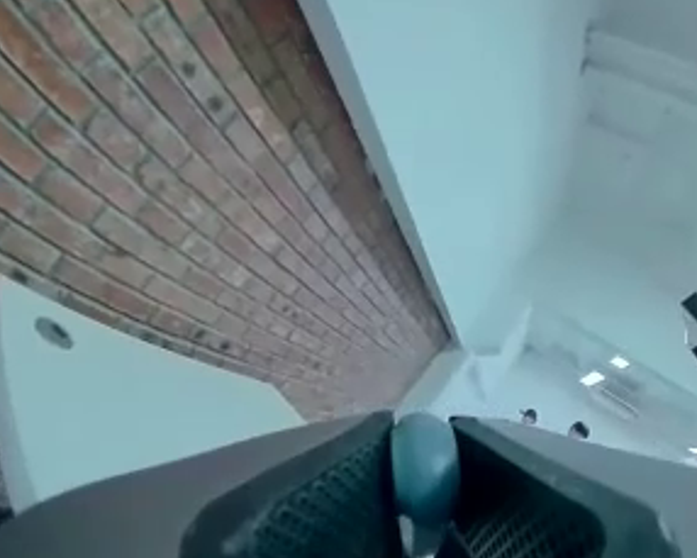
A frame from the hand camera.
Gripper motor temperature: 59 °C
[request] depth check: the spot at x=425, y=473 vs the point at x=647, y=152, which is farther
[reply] The point at x=647, y=152 sits farther back.
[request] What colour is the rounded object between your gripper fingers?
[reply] Pale blue-green
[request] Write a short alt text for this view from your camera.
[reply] A tilted view past a robot gripper holding a rounded object, with a brick surface and pale walls beyond.
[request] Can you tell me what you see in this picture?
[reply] Dark, textured gripper fingers meet around a rounded object at the bottom, with a reddish-brown brick surface on the left and pale walls and bright lights on the right.
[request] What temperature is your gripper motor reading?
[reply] My gripper motor is reading 59 °C.
